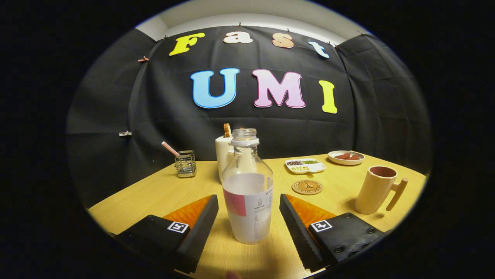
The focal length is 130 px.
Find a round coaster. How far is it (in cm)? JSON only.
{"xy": [307, 186], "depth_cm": 31.6}
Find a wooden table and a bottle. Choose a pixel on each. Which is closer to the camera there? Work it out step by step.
Wooden table: pixel (154, 193), depth ≈ 27.1 cm
Bottle: pixel (248, 190), depth ≈ 11.9 cm
Depths: 11.9 < 27.1
Closer: bottle
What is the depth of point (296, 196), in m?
0.285
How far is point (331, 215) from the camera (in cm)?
8.0
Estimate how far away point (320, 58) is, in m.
0.801
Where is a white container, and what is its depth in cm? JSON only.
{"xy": [224, 154], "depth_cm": 35.5}
